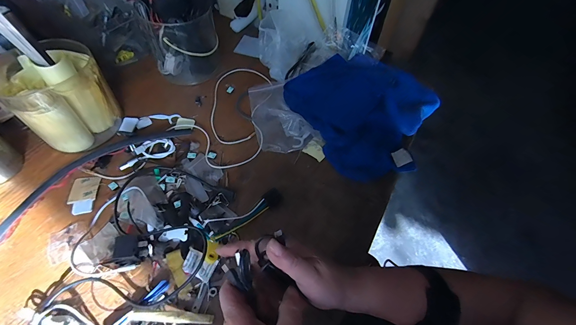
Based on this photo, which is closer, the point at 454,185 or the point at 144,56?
the point at 144,56

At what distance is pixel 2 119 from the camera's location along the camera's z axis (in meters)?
0.441

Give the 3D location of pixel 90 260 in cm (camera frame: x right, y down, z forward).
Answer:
(-25.1, 12.4, 35.4)

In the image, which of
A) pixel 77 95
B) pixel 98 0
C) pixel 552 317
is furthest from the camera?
pixel 98 0

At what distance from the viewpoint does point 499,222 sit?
1200 millimetres

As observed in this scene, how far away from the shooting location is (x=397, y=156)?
44.2cm

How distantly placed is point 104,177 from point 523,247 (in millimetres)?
1480

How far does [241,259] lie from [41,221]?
32.0 cm

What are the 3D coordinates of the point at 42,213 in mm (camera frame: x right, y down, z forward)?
(-344, 71, 392)

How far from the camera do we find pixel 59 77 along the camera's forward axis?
389mm

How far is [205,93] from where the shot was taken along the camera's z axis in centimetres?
54.1

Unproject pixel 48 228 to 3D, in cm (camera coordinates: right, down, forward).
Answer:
(-32.7, 8.9, 38.0)

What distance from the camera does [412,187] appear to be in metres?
1.300

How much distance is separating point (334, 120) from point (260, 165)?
14.0 centimetres

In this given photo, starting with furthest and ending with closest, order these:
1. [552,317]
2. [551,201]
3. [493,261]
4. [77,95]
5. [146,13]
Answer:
1. [551,201]
2. [493,261]
3. [146,13]
4. [77,95]
5. [552,317]

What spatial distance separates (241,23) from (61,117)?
420 millimetres

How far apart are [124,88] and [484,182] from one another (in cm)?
157.1

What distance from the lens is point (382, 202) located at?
41.4 centimetres

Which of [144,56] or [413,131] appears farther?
[144,56]

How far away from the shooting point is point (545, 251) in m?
1.132

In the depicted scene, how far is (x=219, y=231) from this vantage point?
1.237 ft

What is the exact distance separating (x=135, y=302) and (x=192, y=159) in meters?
0.210

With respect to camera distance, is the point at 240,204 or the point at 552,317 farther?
the point at 240,204
